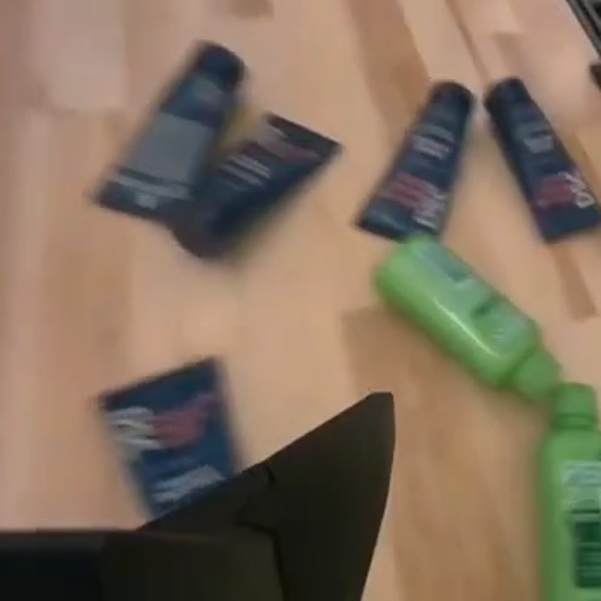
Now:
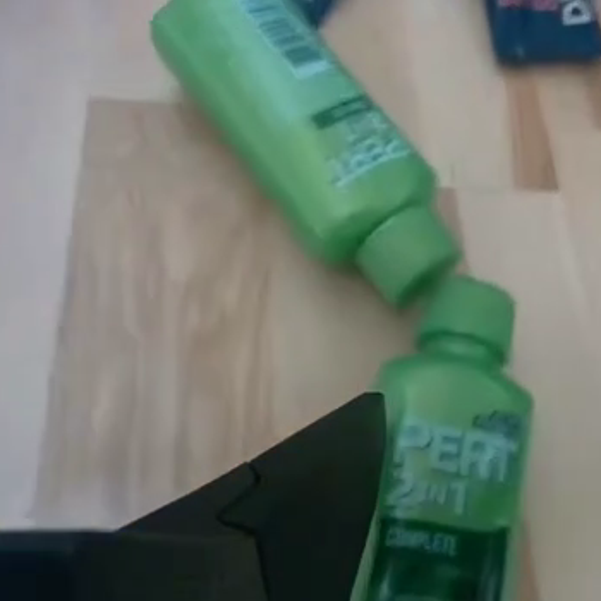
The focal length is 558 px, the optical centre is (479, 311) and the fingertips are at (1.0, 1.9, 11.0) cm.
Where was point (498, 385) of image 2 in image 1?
[598, 436]
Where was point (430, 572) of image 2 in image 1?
[592, 530]
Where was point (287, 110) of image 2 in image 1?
[459, 310]
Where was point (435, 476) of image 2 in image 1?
[584, 487]
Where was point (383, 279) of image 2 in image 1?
[528, 392]
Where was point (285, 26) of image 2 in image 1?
[448, 260]
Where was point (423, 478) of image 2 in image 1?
[579, 489]
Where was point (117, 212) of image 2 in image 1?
[372, 376]
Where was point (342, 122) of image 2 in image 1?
[490, 311]
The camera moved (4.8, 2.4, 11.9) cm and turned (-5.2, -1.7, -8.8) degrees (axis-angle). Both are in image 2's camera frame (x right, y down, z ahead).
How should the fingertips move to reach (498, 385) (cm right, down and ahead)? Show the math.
Same point in image 1: (598, 436)
Lens distortion: small
Corrected for the turn = (598, 436) rotated by (5.2, 1.7, 8.8) degrees = (597, 402)
Shift in x = 597 - 498 = 99 px
Pixels from centre = 597 - 479 = 118 px
Depth = (focal length * move right - pixels from centre * move ahead) / shift = (558 * 4.8 - 118 * 11.9) / 99 = (2678.4 - 1404.2) / 99 = 1274.2 / 99 = 12.9 cm
Right of the camera = (x - centre x) * depth / focal length = (498 - 479) * 12.9 / 558 = 0.4 cm
Down from the camera = (y - centre y) * depth / focal length = (385 - 311) * 12.9 / 558 = 1.7 cm
Offset = (right, down, depth) - fingertips = (0.4, 1.7, 12.9) - (1.0, 1.9, 11.0) = (-0.6, -0.2, 1.9) cm
Between the fingers? no
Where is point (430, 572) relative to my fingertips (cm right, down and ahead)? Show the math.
Same point in image 1: (592, 530)
Lens distortion: small
Corrected for the turn = (592, 530) rotated by (5.2, 1.7, 8.8) degrees = (575, 490)
Shift in x = 575 - 430 = 145 px
Pixels from centre = 575 - 479 = 96 px
Depth = (focal length * move right - pixels from centre * move ahead) / shift = (558 * 4.8 - 96 * 11.9) / 145 = (2678.4 - 1142.4) / 145 = 1536 / 145 = 10.6 cm
Right of the camera = (x - centre x) * depth / focal length = (430 - 479) * 10.6 / 558 = -0.9 cm
Down from the camera = (y - centre y) * depth / focal length = (572 - 311) * 10.6 / 558 = 5.0 cm
Offset = (right, down, depth) - fingertips = (-0.9, 5.0, 10.6) - (1.0, 1.9, 11.0) = (-1.9, 3.1, -0.4) cm
Between the fingers? no
